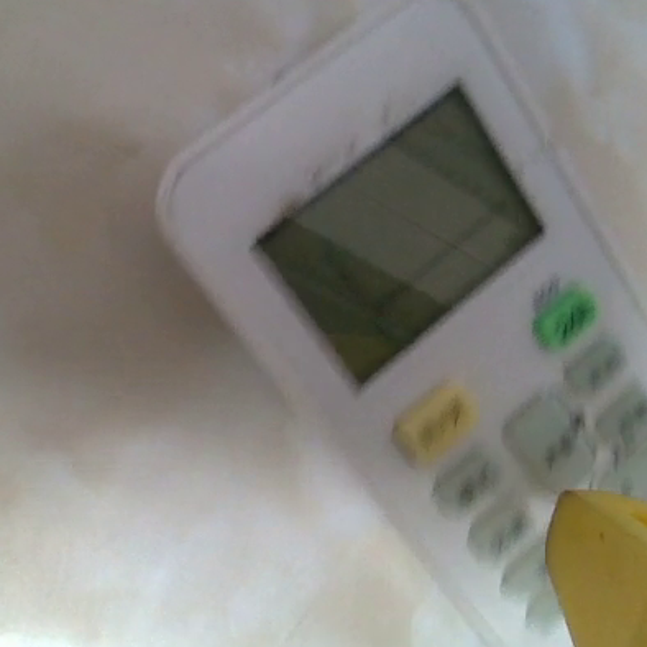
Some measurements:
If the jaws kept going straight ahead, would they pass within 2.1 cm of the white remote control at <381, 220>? no
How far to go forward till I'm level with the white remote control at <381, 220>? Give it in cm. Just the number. 3.1
